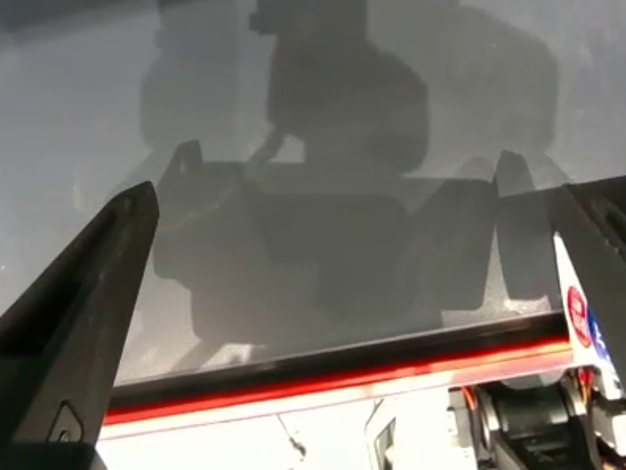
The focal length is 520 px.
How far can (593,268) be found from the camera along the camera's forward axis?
0.359 ft

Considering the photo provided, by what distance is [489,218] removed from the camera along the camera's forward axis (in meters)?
0.159

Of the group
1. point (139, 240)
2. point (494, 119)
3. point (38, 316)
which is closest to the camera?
point (38, 316)

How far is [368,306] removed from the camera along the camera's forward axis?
0.535 feet

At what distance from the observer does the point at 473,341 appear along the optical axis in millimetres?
162

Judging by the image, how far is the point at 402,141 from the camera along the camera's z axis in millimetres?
160

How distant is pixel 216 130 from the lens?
0.548ft

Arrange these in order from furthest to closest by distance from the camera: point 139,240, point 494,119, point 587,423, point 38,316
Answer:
1. point 587,423
2. point 494,119
3. point 139,240
4. point 38,316

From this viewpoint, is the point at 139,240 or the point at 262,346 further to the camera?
the point at 262,346

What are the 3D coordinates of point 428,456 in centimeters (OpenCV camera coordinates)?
(17.9, 34.2, 80.6)

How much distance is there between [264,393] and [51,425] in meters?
0.094

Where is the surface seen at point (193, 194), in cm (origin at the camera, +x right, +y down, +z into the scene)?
(-3.8, -1.3, 16.8)

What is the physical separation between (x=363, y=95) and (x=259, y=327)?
8.0cm

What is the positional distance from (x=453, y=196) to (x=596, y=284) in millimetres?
59

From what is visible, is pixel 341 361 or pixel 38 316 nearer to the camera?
pixel 38 316

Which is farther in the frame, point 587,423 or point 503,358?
point 587,423

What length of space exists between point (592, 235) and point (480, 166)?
5.4 cm

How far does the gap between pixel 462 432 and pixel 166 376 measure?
744 millimetres

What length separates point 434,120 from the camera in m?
0.159

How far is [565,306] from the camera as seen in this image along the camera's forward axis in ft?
0.495

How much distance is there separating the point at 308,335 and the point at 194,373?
0.128 ft

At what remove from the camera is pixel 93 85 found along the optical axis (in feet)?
0.559

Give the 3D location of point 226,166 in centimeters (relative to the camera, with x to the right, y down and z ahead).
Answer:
(-2.8, -2.2, 16.7)
